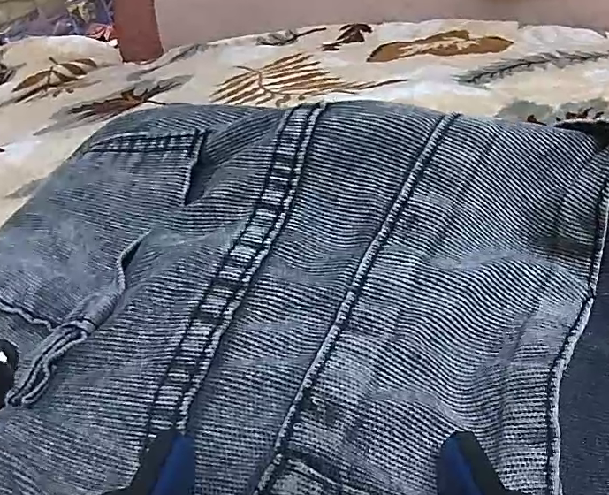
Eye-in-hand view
Prompt: How far does point column 38, row 283 lie from the point of view of this shot?
A. 6.7 inches B. 11.4 inches C. 3.9 inches
Response: A. 6.7 inches

Prompt: is point column 323, row 321 nearer to camera compared to point column 278, row 89
A. Yes B. No
Response: A. Yes

Prompt: What's the depth to point column 378, row 109?
A. 7.3 inches B. 2.4 inches C. 4.2 inches
Response: A. 7.3 inches

Prompt: Point column 375, row 465 — depth?
A. 4.4 inches B. 2.1 inches C. 1.0 inches
Response: A. 4.4 inches

Prompt: Is point column 537, row 323 set back farther from the camera than point column 377, row 430?
A. No B. Yes
Response: B. Yes

